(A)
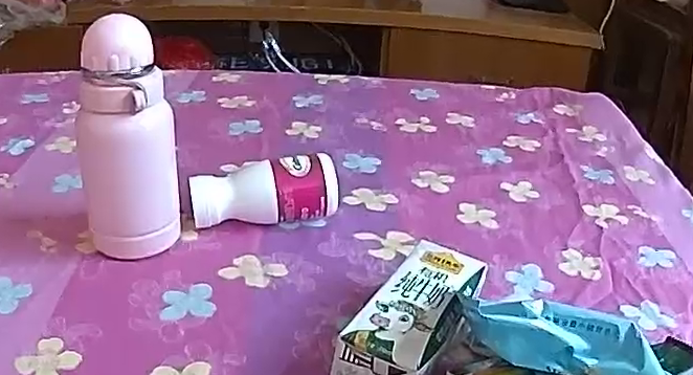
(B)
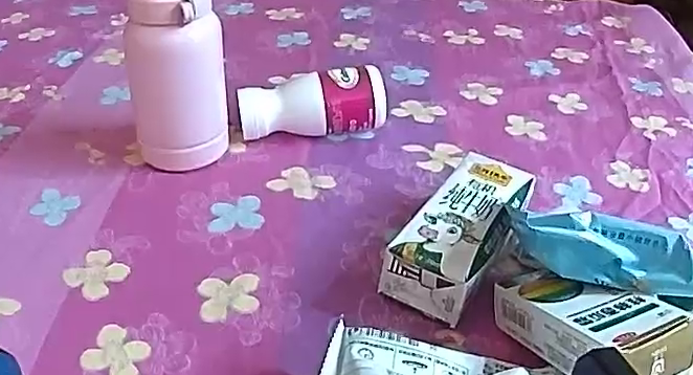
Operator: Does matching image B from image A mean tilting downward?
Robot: Yes.
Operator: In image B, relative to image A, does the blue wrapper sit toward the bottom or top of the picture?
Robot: Top.
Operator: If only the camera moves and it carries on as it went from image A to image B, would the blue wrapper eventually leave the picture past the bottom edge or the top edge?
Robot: The top edge.
